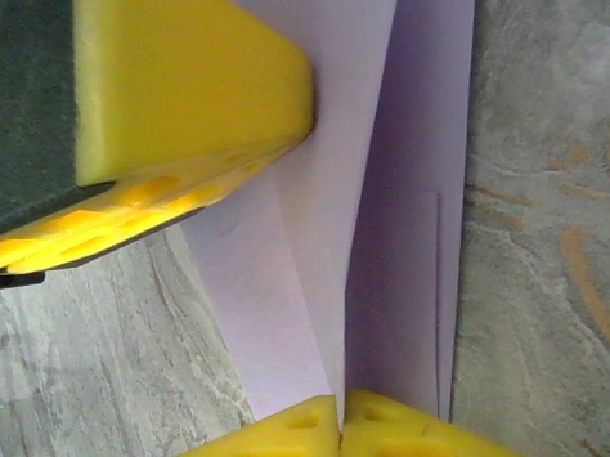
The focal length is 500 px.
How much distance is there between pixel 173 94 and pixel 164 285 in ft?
0.345

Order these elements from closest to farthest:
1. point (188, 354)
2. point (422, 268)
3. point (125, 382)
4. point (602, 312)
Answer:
point (602, 312) → point (422, 268) → point (188, 354) → point (125, 382)

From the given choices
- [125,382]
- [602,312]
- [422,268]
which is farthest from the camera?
[125,382]

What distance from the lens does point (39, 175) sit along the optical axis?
0.065 meters

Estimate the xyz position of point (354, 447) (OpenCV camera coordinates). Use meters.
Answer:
(0.007, 0.030, 0.070)

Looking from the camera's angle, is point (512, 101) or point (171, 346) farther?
point (171, 346)

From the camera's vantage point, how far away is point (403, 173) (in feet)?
0.296

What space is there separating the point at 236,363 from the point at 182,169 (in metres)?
0.072

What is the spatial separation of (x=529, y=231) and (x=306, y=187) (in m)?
0.049

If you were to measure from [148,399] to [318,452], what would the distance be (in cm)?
11.8

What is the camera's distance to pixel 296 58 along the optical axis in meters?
0.084

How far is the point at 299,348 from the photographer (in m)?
0.112

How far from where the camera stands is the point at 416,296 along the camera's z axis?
0.288 feet

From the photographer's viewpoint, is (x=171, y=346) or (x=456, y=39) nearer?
(x=456, y=39)

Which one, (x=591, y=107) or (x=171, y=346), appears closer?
(x=591, y=107)

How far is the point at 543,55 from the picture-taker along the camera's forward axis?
0.241 feet

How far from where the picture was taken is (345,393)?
8.9 cm

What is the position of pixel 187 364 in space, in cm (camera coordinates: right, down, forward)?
(-3.5, 4.1, 15.2)

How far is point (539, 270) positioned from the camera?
0.073m

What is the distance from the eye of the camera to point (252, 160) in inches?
3.42

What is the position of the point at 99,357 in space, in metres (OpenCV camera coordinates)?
(-0.081, 0.051, 0.204)

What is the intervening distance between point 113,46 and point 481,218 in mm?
59

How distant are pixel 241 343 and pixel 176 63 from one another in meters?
0.079
